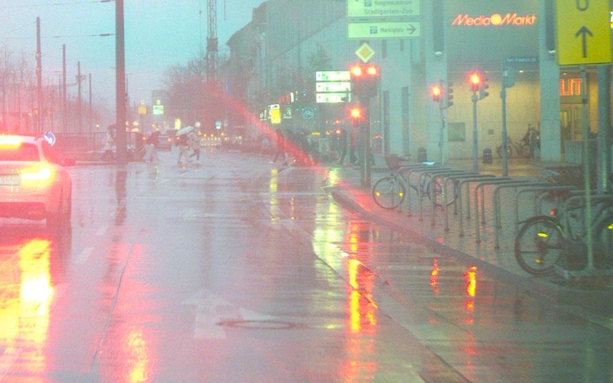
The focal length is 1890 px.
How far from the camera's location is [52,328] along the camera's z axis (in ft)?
94.6

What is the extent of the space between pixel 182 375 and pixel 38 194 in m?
22.9

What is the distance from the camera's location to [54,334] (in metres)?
28.8

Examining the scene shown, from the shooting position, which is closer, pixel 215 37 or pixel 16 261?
pixel 16 261

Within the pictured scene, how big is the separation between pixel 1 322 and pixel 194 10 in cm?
2328

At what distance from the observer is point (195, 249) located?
51176 millimetres

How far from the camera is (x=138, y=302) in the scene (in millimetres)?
29072

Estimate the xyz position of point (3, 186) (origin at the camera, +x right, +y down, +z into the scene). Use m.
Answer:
(-4.65, -0.07, 28.82)

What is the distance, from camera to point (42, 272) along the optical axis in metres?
28.9

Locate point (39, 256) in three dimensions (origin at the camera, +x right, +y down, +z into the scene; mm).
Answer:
(-4105, 987, 28888)

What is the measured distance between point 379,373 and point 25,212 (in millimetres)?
23848

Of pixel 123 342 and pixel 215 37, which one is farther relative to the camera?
pixel 215 37

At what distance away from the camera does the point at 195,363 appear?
51237 millimetres

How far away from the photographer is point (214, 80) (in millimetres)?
51202

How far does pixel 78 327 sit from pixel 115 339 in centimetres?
63

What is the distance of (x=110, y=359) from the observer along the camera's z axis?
2877 centimetres

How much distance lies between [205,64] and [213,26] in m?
1.07

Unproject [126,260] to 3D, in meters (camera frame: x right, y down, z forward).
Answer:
(-2.78, 1.06, 29.12)

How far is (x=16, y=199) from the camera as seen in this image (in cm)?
2880

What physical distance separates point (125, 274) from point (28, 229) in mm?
1642
